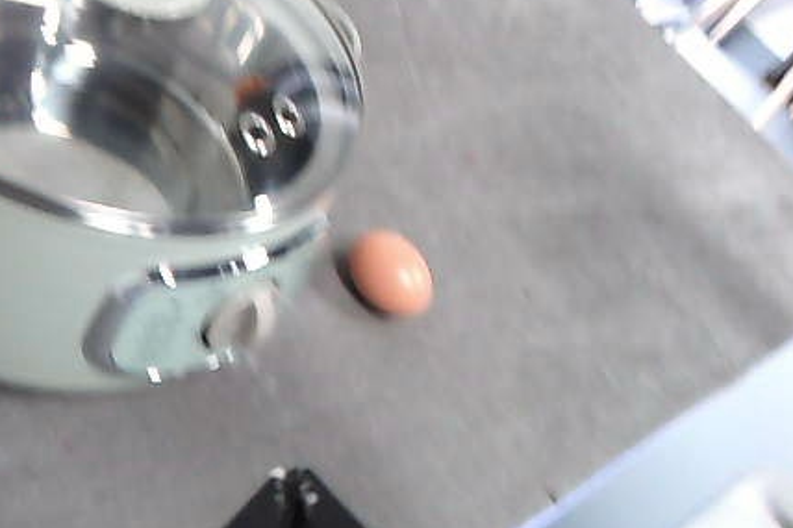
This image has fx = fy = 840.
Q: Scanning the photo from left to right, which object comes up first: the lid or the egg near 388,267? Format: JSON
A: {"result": "the lid"}
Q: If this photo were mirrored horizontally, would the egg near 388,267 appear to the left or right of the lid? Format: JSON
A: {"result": "left"}
